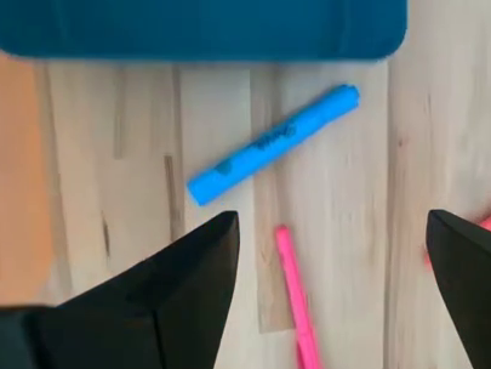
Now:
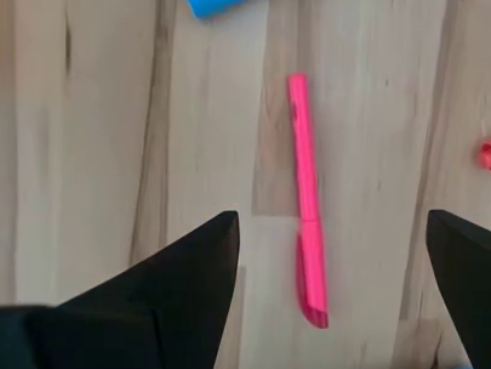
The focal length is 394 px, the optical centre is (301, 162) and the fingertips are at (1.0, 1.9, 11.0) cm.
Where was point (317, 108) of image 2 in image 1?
[299, 246]
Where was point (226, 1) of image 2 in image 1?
[221, 194]
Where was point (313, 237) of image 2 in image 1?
[308, 343]
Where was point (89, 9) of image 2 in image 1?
[118, 207]
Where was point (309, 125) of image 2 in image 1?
[295, 261]
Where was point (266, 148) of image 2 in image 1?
[264, 284]
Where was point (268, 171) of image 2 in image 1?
[268, 300]
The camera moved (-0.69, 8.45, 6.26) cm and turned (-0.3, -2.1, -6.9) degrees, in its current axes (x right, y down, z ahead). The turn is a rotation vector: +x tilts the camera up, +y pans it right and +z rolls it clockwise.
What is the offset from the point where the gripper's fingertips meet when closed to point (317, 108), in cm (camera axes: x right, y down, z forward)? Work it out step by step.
Same point in image 1: (299, 246)
Lens distortion: small
Without the rotation = (299, 246) rotated by (0.3, 2.1, 6.9) degrees = (303, 244)
Disparity in y = 244 - 108 = 136 px
Pixels from centre = 244 - 162 = 82 px
Depth = (focal length * move down - pixels from centre * move ahead) / disparity = (394 * 8.45 - 82 * 6.26) / 136 = (3329.3 - 513.32) / 136 = 2815.98 / 136 = 20.7 cm
Right of the camera = (x - centre x) * depth / focal length = (317 - 301) * 20.7 / 394 = 0.8 cm
Down from the camera = (y - centre y) * depth / focal length = (108 - 162) * 20.7 / 394 = -2.8 cm
Offset = (right, down, depth) - fingertips = (0.8, -2.8, 20.7) - (1.0, 1.9, 11.0) = (-0.2, -4.7, 9.7) cm
Between the fingers? no
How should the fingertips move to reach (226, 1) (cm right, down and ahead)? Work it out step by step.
Same point in image 1: (221, 194)
Lens distortion: small
Without the rotation = (221, 194) rotated by (0.3, 2.1, 6.9) degrees = (233, 183)
Disparity in y = 183 - 1 = 182 px
Pixels from centre = 183 - 162 = 21 px
Depth = (focal length * move down - pixels from centre * move ahead) / disparity = (394 * 8.45 - 21 * 6.26) / 182 = (3329.3 - 131.46) / 182 = 3197.84 / 182 = 17.6 cm
Right of the camera = (x - centre x) * depth / focal length = (226 - 301) * 17.6 / 394 = -3.4 cm
Down from the camera = (y - centre y) * depth / focal length = (1 - 162) * 17.6 / 394 = -7.2 cm
Offset = (right, down, depth) - fingertips = (-3.4, -7.2, 17.6) - (1.0, 1.9, 11.0) = (-4.4, -9.1, 6.6) cm
Between the fingers? no
